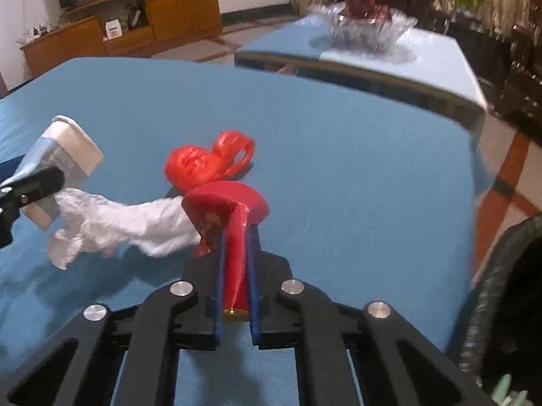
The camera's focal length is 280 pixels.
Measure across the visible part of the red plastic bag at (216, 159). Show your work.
Real size ≈ 9.7 cm
Edges: (166, 177), (255, 146)
Size in the image = √((255 - 166)² + (177 - 146)²) = 94 px
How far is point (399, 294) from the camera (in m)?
0.17
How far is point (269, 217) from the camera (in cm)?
24.4
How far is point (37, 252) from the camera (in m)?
0.23
